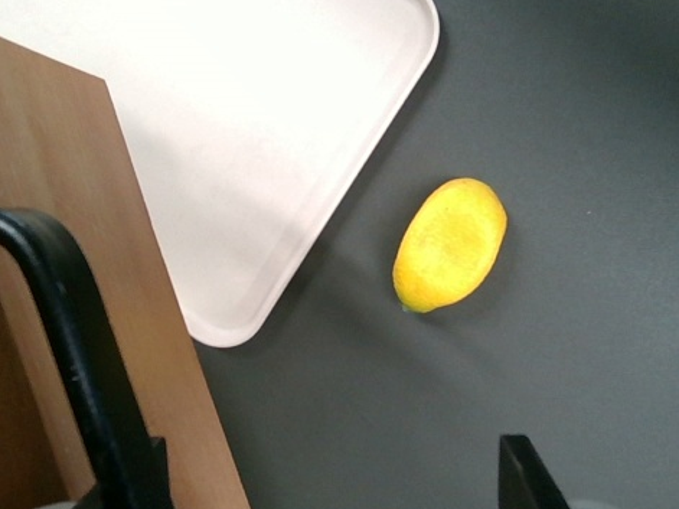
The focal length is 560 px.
the thin black bar handle depth:
10.9 cm.
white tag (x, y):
White tag not found.
point (561, 423) / point (56, 142) distance:
31.8 cm.
